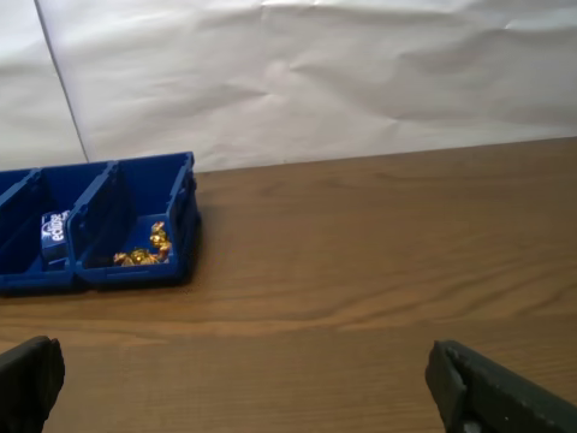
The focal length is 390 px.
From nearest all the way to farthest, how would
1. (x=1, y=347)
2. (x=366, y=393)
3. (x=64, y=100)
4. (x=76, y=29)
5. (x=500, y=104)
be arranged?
(x=366, y=393)
(x=1, y=347)
(x=76, y=29)
(x=64, y=100)
(x=500, y=104)

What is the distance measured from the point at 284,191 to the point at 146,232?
7.53 inches

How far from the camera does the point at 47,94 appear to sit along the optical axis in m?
0.524

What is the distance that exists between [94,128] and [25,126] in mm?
105

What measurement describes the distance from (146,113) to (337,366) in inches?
17.08

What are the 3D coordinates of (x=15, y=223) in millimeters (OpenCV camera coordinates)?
(-295, 7, 395)

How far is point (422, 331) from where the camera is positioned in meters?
0.321

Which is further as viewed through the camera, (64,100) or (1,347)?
(64,100)

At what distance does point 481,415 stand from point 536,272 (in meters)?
0.345

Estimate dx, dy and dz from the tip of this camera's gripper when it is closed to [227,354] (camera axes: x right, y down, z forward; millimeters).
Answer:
(-39, 77, 208)

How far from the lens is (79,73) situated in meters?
0.514

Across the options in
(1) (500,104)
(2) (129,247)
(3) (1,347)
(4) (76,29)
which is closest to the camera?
(3) (1,347)

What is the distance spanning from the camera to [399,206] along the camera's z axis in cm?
49.2

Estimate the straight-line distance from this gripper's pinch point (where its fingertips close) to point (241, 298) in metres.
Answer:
0.269

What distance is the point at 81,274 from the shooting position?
0.348 meters

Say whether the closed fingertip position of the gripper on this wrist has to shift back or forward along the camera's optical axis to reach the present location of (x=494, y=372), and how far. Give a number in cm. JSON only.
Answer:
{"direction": "back", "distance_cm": 1.8}

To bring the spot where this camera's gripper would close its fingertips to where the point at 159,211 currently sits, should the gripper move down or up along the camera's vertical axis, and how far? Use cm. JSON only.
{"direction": "up", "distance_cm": 3.9}

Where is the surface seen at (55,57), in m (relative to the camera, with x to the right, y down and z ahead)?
(-0.314, -0.216, 0.502)

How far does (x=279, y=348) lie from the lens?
0.310 metres

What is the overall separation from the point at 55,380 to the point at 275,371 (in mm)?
224

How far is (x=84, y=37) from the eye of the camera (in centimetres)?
49.3

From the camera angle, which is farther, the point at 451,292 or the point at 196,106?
the point at 196,106

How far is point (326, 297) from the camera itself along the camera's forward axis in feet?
1.177

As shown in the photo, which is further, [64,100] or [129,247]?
[64,100]

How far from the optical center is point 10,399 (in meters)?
0.070

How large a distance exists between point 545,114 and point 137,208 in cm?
59.0

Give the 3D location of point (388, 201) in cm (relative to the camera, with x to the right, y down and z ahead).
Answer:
(12.2, -1.9, 50.2)
